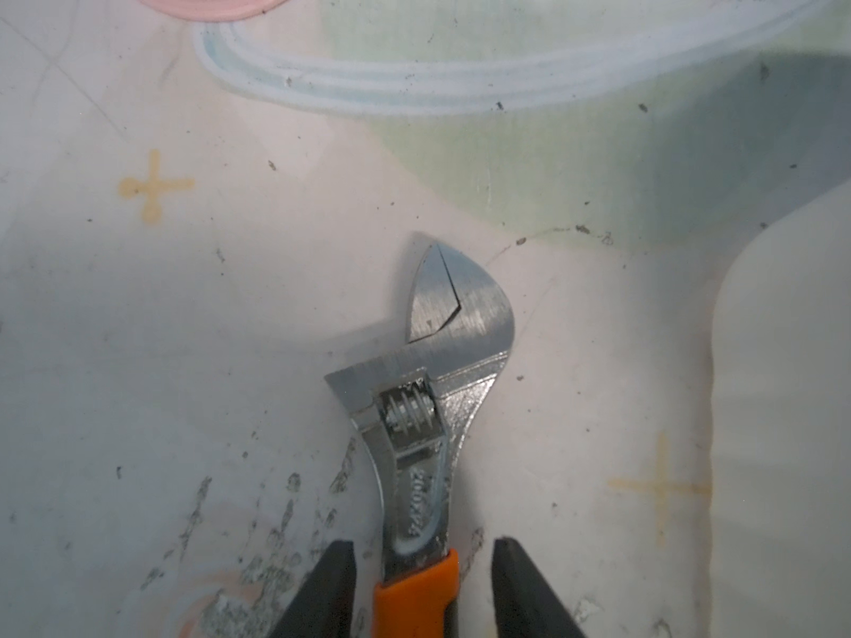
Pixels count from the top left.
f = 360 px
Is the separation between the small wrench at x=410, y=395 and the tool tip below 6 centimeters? Yes.
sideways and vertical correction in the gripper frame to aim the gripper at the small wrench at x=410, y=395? 0.3 centimeters left; 3.0 centimeters up.
